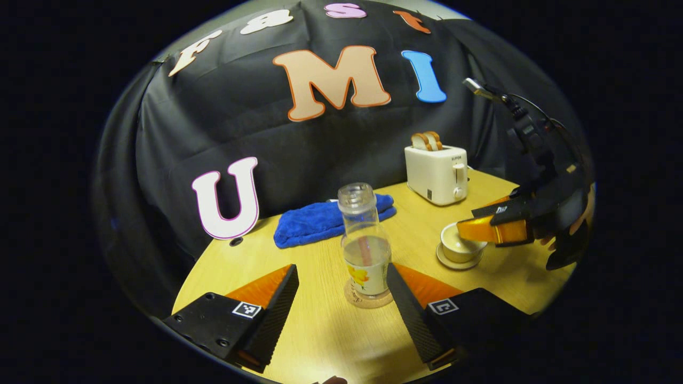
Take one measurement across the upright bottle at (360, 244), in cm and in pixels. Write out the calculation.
Physical size ≈ 4.9 cm
Edges: (341, 246), (388, 242)
Size in the image = sqrt((388 - 341)^2 + (246 - 242)^2) = 47 px
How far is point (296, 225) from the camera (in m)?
0.409
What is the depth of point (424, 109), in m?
0.489
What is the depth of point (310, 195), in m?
0.583
